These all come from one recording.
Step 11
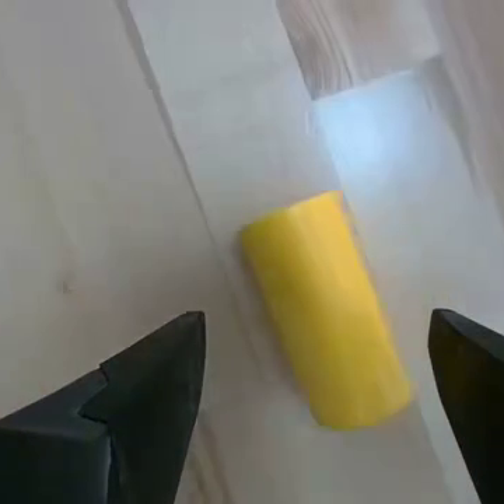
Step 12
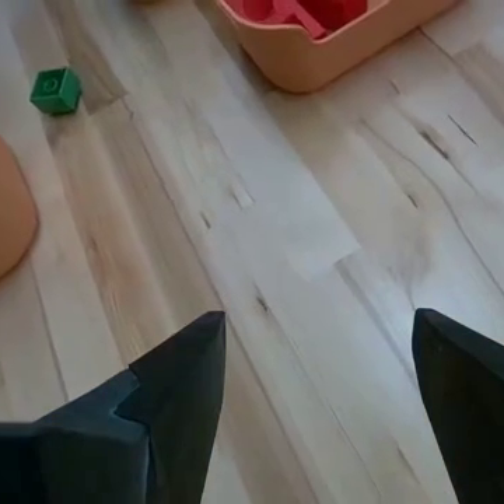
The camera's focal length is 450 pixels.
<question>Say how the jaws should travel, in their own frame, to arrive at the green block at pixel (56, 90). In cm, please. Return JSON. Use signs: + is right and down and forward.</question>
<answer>{"right_cm": -19.8, "down_cm": -5.2, "forward_cm": 32.1}</answer>
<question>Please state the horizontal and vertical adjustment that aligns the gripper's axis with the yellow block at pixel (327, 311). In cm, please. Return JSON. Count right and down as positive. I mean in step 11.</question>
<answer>{"right_cm": 0.4, "down_cm": 0.0}</answer>
